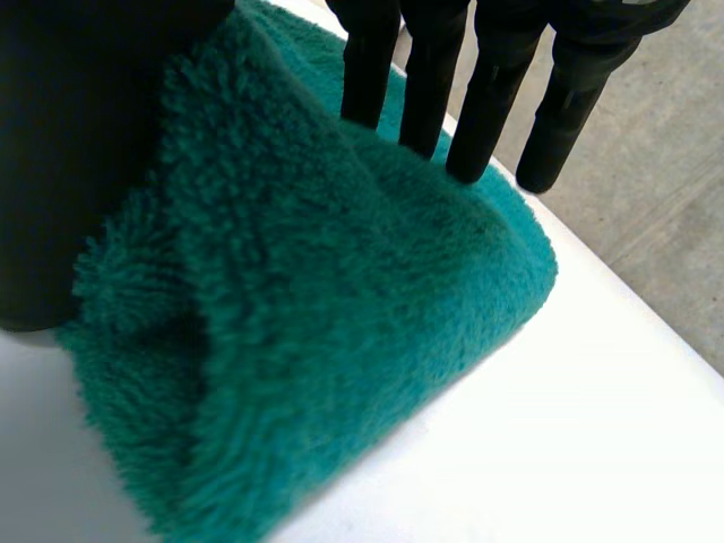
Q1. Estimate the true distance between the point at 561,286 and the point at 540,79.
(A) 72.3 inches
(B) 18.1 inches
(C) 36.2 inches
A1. B

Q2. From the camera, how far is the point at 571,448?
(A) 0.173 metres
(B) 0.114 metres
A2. A

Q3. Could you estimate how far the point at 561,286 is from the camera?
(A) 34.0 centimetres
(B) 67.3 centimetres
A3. A

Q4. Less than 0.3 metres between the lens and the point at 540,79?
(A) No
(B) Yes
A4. A

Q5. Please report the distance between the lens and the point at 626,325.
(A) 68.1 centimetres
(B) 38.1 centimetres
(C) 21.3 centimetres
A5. B

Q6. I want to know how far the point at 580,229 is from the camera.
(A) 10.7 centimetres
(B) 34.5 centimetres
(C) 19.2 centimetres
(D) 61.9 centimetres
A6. D

